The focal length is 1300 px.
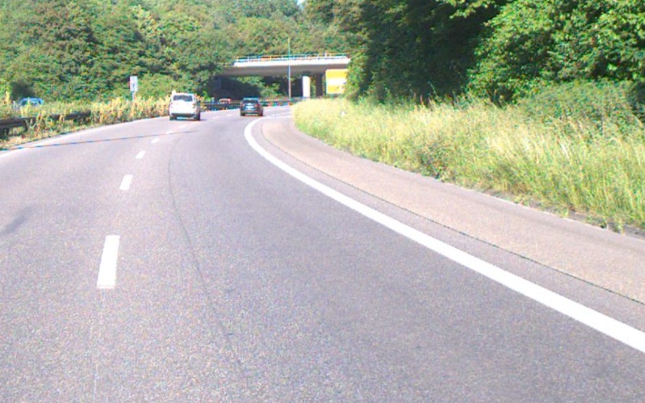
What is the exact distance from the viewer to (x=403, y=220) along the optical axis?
702 inches

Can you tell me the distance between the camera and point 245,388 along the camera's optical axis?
7195mm

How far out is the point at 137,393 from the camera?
688 centimetres

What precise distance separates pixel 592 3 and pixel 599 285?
739 inches

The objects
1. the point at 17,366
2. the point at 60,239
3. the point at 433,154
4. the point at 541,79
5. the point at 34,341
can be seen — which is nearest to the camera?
the point at 17,366

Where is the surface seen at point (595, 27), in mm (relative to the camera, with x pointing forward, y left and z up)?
(29309, -5972, 3681)

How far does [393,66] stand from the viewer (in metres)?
64.0

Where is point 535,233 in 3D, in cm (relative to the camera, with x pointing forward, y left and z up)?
(1644, -259, -36)

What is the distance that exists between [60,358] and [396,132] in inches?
1067

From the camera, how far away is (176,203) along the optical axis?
1956 centimetres

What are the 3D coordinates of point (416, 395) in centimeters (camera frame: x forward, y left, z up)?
(709, -49, -97)

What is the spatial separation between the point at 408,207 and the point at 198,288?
31.4 feet

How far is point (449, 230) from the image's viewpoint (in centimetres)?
1659

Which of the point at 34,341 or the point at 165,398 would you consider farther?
the point at 34,341

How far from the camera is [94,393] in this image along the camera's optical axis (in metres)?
6.86

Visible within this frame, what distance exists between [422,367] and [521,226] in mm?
9499

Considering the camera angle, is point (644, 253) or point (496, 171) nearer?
point (644, 253)

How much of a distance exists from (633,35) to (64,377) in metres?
22.6

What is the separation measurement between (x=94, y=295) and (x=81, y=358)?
2551 millimetres

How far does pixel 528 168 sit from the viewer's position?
2216 cm

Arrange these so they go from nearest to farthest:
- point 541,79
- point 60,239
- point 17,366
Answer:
point 17,366 → point 60,239 → point 541,79

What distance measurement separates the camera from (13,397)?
263 inches

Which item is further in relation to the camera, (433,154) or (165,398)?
(433,154)
